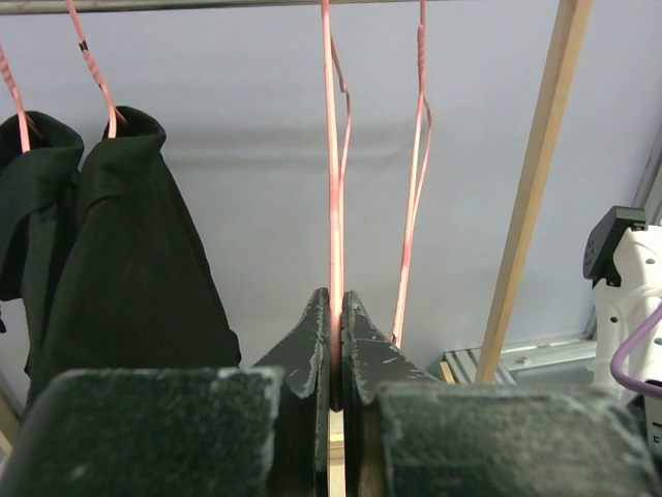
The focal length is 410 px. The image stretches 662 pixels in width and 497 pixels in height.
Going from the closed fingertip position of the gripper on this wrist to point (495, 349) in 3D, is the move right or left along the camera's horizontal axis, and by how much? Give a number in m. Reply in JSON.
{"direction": "right", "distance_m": 0.186}

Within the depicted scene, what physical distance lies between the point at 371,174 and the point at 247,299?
256mm

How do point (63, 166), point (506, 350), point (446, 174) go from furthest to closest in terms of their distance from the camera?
point (506, 350), point (446, 174), point (63, 166)

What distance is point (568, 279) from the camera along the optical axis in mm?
695

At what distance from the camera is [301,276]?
1.957 feet

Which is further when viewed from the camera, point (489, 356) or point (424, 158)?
point (424, 158)

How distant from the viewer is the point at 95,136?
18.24 inches

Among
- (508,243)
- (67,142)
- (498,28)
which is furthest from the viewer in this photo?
(498,28)

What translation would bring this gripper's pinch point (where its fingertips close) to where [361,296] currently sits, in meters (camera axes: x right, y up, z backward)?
(0.038, -0.055, -0.484)

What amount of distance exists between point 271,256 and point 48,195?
0.337 meters

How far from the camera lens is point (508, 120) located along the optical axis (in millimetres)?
535

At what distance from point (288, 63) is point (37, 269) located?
0.346 m

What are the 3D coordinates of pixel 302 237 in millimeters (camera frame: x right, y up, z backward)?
(-47, 16, -567)

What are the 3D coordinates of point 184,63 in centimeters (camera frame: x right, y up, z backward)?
(-16.7, 20.5, -44.2)

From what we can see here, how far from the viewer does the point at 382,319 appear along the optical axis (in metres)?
0.664

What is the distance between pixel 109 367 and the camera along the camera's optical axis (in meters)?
0.201

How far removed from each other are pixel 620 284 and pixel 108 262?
478 millimetres

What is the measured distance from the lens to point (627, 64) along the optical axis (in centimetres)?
52.6

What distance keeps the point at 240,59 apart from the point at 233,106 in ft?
0.170

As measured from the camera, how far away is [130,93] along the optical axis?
1.474ft

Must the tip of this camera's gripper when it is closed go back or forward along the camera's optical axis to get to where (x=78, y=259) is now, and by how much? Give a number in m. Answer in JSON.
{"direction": "forward", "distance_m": 0.049}

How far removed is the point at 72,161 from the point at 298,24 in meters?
0.286

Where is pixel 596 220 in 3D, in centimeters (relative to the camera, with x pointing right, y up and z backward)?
(41.8, 4.7, -64.3)

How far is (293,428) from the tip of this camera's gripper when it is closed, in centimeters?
10.5

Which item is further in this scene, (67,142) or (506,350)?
(506,350)

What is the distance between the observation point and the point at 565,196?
2.004 feet
